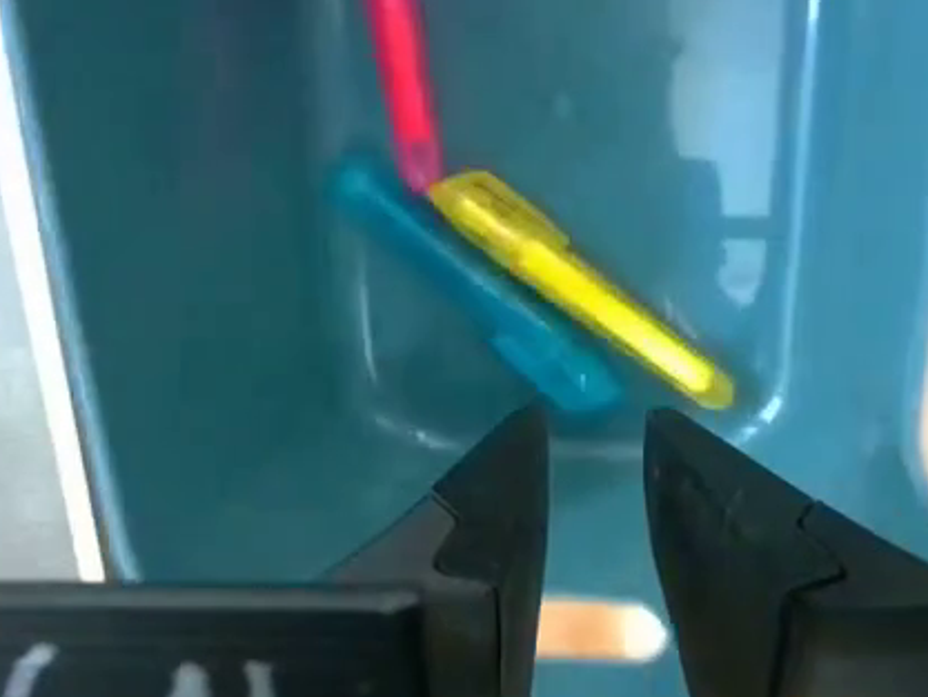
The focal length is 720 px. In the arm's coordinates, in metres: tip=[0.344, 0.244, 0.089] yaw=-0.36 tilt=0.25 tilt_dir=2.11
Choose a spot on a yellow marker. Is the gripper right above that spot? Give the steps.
Yellow marker: at (581, 317)
Where the gripper would land: (637, 346)
Offset right in the picture ≈ -0.014 m
Offset up in the picture ≈ 0.006 m
Picture right, in the arm's axes = (cos(yaw), sin(yaw)) = (cos(-0.36), sin(-0.36)) = (0.936, -0.352)
Picture up, in the arm's axes = (-sin(yaw), cos(yaw)) = (0.352, 0.936)
Move = offset right * picture right + offset up * picture up = -0.014 * (0.936, -0.352) + 0.006 * (0.352, 0.936) = (-0.011, 0.011) m
Goal = tip + move = (0.344, 0.244) + (-0.011, 0.011) = (0.333, 0.255) m
Distance to move = sqrt((-0.011)^2 + 0.011^2) = 0.016 m
Lined up (within 0.02 m)? 0.016 < 0.02, so yes
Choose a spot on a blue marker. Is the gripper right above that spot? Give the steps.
Blue marker: at (497, 308)
Where the gripper would land: (637, 346)
Offset right in the picture ≈ -0.034 m
Offset up in the picture ≈ 0.009 m
Picture right, in the arm's axes = (cos(yaw), sin(yaw)) = (cos(-0.36), sin(-0.36)) = (0.936, -0.352)
Picture up, in the arm's axes = (-sin(yaw), cos(yaw)) = (0.352, 0.936)
Move = offset right * picture right + offset up * picture up = -0.034 * (0.936, -0.352) + 0.009 * (0.352, 0.936) = (-0.029, 0.020) m
Goal = tip + move = (0.344, 0.244) + (-0.029, 0.020) = (0.315, 0.264) m
Distance to move = sqrt((-0.029)^2 + 0.020^2) = 0.035 m
Lined up (within 0.02 m)? 0.035 >= 0.02, so no
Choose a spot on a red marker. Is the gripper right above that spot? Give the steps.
Red marker: at (397, 45)
Where the gripper would land: (637, 346)
Offset right in the picture ≈ -0.055 m
Offset up in the picture ≈ 0.069 m
Picture right, in the arm's axes = (cos(yaw), sin(yaw)) = (cos(-0.36), sin(-0.36)) = (0.936, -0.352)
Picture up, in the arm's axes = (-sin(yaw), cos(yaw)) = (0.352, 0.936)
Move = offset right * picture right + offset up * picture up = -0.055 * (0.936, -0.352) + 0.069 * (0.352, 0.936) = (-0.027, 0.084) m
Goal = tip + move = (0.344, 0.244) + (-0.027, 0.084) = (0.317, 0.328) m
Distance to move = sqrt((-0.027)^2 + 0.084^2) = 0.088 m
Lined up (within 0.02 m)? 0.088 >= 0.02, so no
